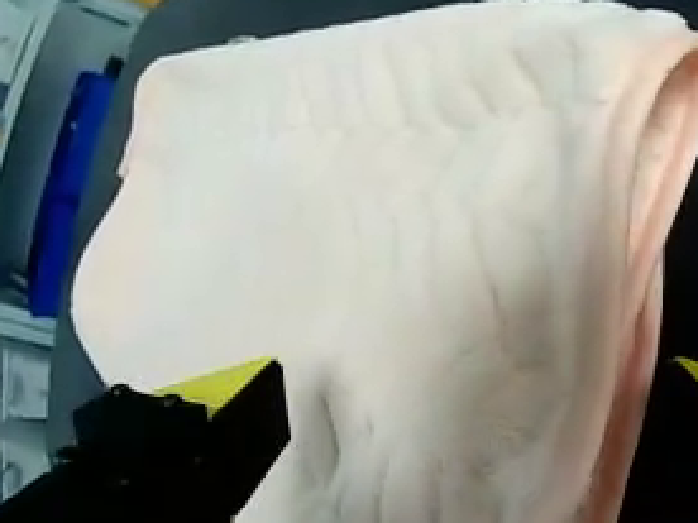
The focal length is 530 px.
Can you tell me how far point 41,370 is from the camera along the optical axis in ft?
5.639

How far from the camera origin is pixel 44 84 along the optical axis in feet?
5.776

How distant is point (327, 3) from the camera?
0.820ft

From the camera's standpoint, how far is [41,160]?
1.859 meters

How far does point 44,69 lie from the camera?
1.734 m

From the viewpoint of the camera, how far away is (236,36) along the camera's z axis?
0.339m

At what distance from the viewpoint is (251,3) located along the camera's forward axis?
1.099 feet

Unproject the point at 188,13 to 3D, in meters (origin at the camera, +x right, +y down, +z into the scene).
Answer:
(-0.169, -0.230, 0.466)

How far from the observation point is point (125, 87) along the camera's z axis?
0.608 m

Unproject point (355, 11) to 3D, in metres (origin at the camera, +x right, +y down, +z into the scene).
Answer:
(-0.001, -0.114, 0.227)
